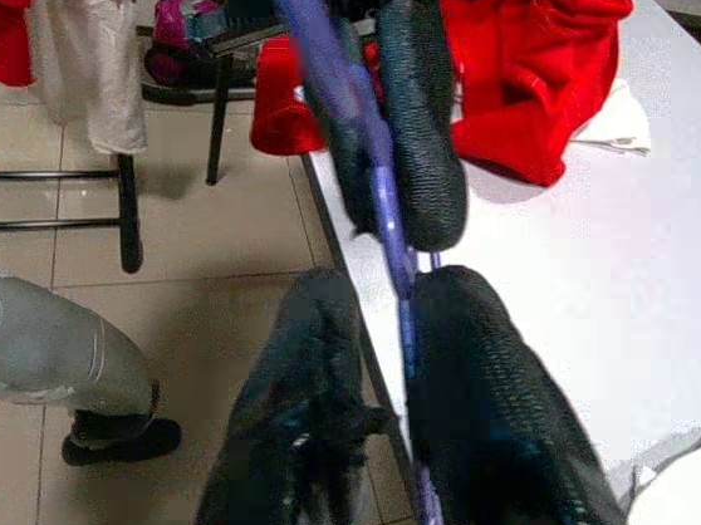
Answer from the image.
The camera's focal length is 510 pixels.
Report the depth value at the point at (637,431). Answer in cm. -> Depth: 32.0 centimetres.
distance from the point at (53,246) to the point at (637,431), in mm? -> It comes to 1046 millimetres.
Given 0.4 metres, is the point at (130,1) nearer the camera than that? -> No
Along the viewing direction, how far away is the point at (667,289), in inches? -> It's roughly 16.1 inches from the lens.
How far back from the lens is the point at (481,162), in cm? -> The camera is 44.2 centimetres from the point at (481,162).
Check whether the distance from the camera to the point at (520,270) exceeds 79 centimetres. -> No
